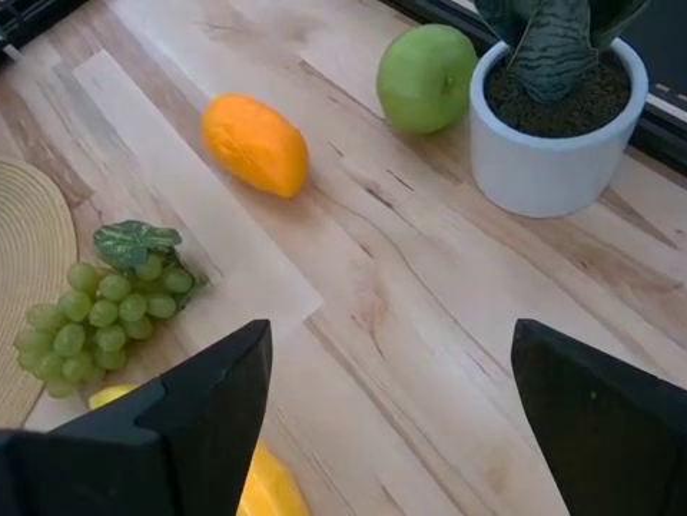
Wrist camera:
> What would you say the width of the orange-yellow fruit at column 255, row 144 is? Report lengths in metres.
About 0.054m.
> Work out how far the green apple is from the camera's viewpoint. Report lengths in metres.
About 0.308m.
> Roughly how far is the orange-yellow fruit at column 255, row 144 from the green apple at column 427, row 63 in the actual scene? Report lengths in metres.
About 0.129m.
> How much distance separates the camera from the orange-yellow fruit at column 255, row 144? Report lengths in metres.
About 0.328m.
